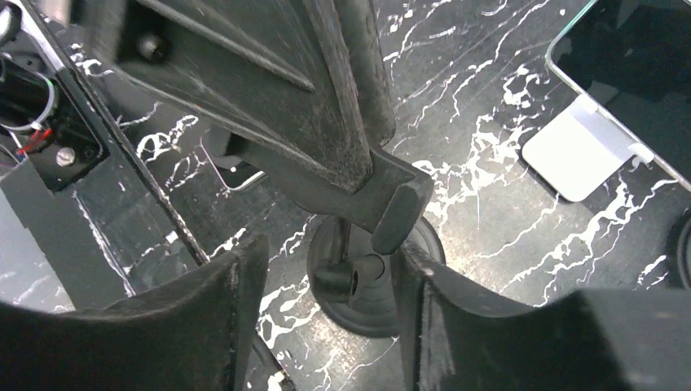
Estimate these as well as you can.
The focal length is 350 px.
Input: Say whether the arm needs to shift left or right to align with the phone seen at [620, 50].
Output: Right.
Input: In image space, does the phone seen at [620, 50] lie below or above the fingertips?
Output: Above.
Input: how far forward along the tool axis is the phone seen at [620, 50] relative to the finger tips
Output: Approx. 14.2 cm.
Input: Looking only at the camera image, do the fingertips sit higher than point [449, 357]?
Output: Yes.
